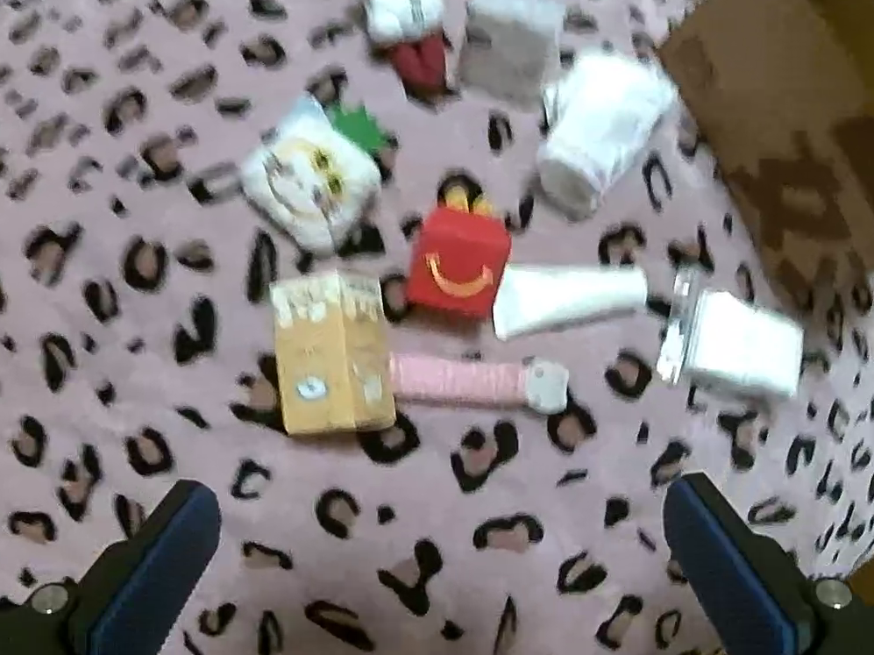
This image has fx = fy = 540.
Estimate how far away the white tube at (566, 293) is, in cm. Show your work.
Real span ~ 4.0 cm
Edge pixels: (561, 267), (574, 325)
Span in pixels = sqrt((574 - 561)**2 + (325 - 267)**2) = 59 px
Distance from the camera = focal length * real span / span in pixels = 540 * 4.0 / 59 = 36.6 cm
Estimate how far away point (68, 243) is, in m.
0.306
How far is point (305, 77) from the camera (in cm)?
35.4
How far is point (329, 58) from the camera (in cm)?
35.9
